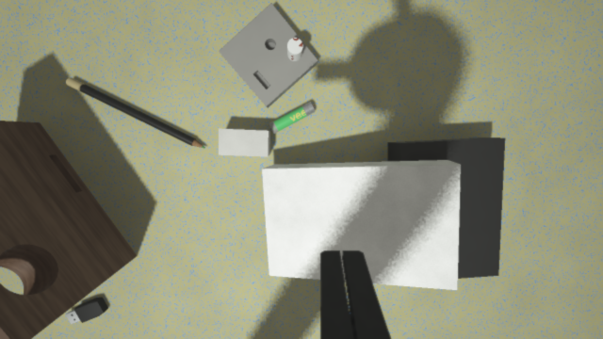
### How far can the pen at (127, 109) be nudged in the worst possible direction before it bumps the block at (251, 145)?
0.018 m

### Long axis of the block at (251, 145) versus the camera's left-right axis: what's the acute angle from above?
2°

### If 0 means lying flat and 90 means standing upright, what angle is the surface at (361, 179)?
16°

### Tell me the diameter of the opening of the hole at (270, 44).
0.010 m

